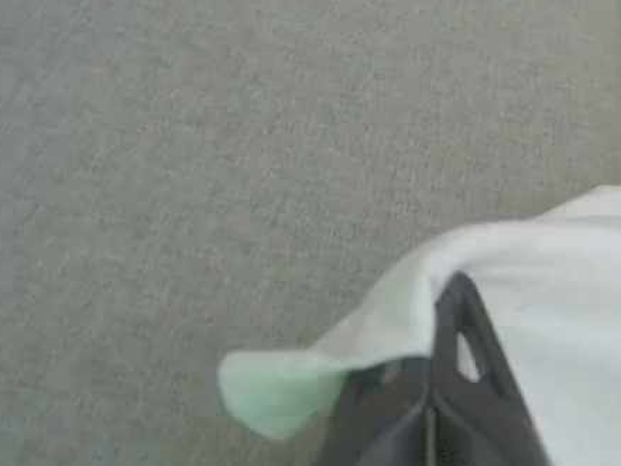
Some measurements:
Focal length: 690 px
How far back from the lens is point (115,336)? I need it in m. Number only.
0.178
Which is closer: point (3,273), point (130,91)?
point (3,273)
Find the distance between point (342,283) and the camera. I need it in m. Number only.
0.192
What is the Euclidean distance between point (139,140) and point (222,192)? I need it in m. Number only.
0.031
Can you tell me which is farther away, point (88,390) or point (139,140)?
point (139,140)
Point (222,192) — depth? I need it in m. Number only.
0.207
